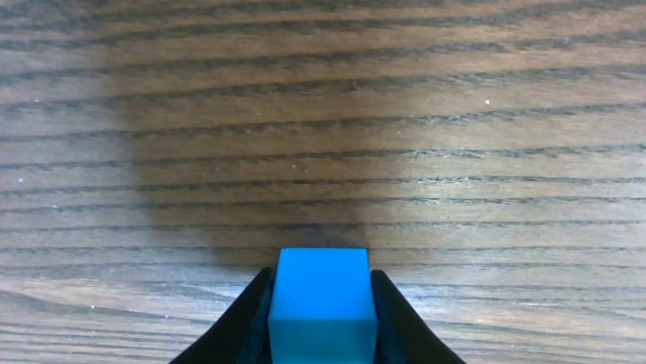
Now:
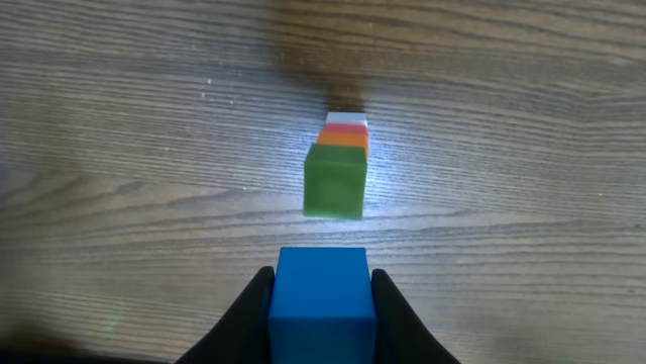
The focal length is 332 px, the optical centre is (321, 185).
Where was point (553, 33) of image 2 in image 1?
out of view
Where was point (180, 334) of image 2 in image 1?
out of view
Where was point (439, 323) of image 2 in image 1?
out of view
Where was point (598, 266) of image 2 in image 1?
out of view
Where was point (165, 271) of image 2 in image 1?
out of view
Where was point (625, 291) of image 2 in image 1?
out of view
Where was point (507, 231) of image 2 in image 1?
out of view
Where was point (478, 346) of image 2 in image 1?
out of view
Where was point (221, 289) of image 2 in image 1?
out of view
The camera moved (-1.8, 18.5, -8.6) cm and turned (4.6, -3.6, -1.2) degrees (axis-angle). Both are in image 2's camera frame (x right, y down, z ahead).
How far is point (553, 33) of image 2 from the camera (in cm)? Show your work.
Same point in image 1: out of view, so can't triangulate
Depth by eye ≈ 20.2 cm
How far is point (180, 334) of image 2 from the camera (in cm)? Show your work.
Same point in image 1: out of view, so can't triangulate
Depth by eye ≈ 31.7 cm
